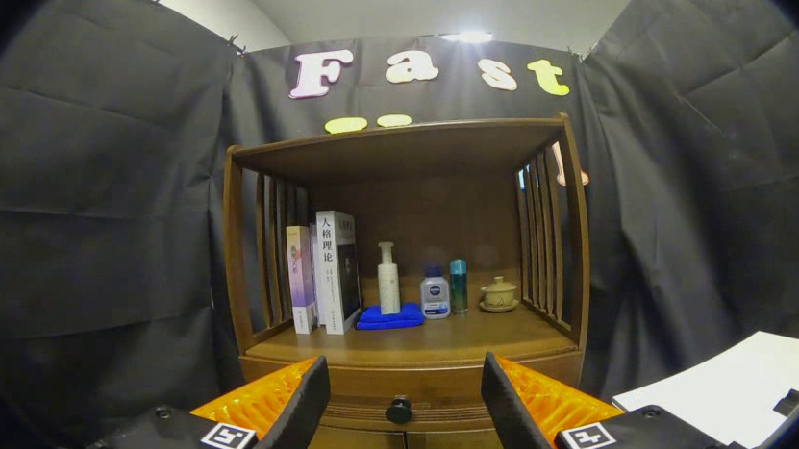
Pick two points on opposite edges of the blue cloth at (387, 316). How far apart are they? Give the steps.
Physical span ≈ 12.9 cm
Opposite edges: (359, 318), (422, 314)
Span in pixels = sqrt((422 - 359)^2 + (318 - 314)^2) = 63 px
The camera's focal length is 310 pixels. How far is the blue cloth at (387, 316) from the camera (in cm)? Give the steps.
Depth = focal length * physical span / span in pixels = 310 * 12.9 / 63 = 63.5 cm
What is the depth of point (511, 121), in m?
0.435
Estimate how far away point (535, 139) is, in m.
0.500
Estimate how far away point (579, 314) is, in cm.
40.8
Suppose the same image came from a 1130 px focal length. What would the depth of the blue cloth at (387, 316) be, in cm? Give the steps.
Depth = focal length * physical span / span in pixels = 1130 * 12.9 / 63 = 231.4 cm
